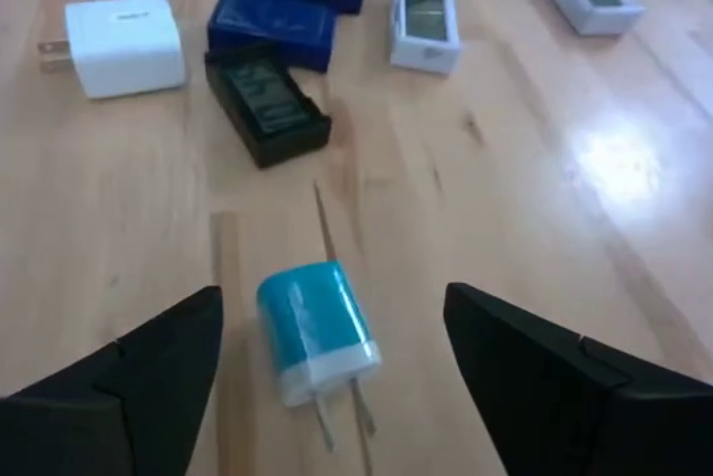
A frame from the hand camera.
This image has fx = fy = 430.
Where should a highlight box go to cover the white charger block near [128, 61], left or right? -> Left
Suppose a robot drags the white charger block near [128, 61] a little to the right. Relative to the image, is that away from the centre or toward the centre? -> Toward the centre
